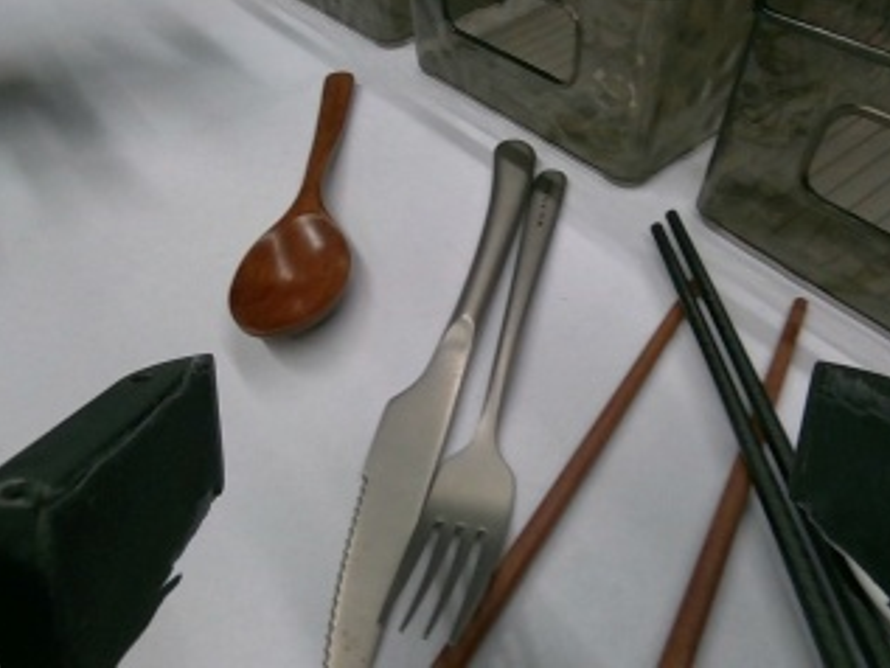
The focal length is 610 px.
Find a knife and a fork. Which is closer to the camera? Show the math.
Knife: pixel (416, 416), depth: about 18.5 cm
Fork: pixel (467, 515), depth: about 16.4 cm
Comparison: 16.4 < 18.5
Closer to the camera: fork
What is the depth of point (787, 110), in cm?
18.0
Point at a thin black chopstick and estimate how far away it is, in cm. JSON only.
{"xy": [857, 613], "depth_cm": 13.8}
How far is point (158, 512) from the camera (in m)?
0.071
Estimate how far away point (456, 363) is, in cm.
19.6
